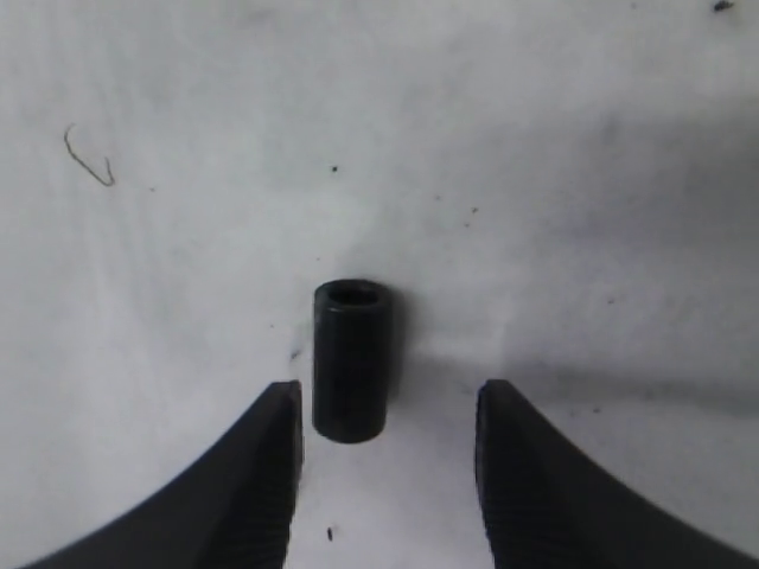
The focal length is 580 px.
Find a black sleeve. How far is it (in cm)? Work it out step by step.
Position in the image: (351, 356)
Edge pixels: (352, 442), (355, 280)
Apparent size = sqrt((355 - 352)^2 + (442 - 280)^2) = 162 px
Real size ≈ 3.7 cm
Distance = focal length * real size / apparent size = 580 * 3.7 / 162 = 13.2 cm
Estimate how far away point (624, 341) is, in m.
0.124
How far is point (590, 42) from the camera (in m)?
0.110
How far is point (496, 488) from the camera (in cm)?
9.8
